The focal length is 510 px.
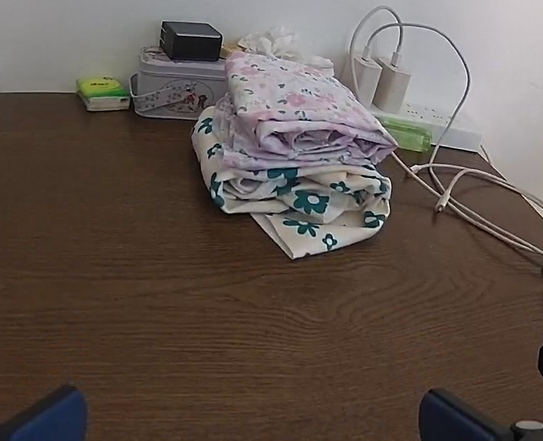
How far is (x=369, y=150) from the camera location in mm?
409

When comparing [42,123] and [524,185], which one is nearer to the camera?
[42,123]

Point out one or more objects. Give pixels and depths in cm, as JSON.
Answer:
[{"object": "brown table", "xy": [146, 297], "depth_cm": 31.4}, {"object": "black box", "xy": [191, 42], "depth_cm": 51.5}, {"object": "folded pink floral garment", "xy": [297, 105], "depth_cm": 39.5}]

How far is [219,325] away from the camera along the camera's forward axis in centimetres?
30.8

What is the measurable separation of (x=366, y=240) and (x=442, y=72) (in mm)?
365

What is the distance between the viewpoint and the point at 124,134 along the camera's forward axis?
491 mm

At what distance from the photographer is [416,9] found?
1.980ft

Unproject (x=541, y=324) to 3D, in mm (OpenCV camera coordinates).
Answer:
(226, 82, 379)

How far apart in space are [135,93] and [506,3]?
0.508 metres

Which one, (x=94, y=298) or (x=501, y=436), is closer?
(x=501, y=436)

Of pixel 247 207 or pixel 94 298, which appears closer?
pixel 94 298

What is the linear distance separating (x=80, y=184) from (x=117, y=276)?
0.392ft

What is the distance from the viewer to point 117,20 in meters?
0.540

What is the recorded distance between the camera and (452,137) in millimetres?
643

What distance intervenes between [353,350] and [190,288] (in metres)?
0.113

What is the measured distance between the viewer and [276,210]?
41.2 cm

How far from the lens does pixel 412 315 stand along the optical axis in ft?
1.163

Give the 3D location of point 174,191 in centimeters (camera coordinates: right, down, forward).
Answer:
(-8.1, -2.4, 42.1)
